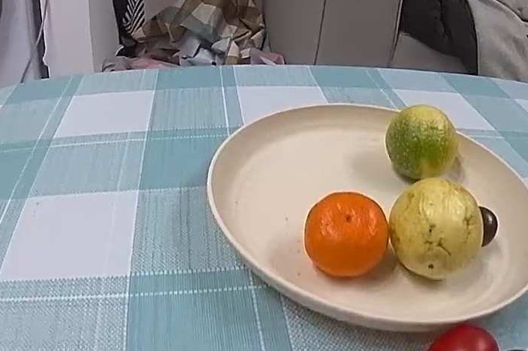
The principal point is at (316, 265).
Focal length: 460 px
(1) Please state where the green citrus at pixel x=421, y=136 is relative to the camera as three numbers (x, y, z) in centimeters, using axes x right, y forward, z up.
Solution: (7.1, 27.5, 5.9)
